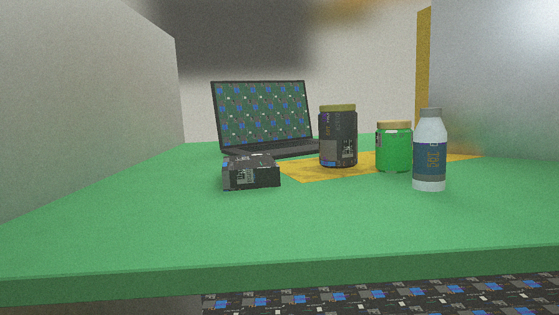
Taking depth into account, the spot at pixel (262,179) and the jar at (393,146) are 250 millimetres apart.
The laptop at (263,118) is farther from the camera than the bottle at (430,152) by 584 millimetres.
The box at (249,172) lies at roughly 519 millimetres from the camera.
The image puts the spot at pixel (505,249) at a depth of 285 millimetres.
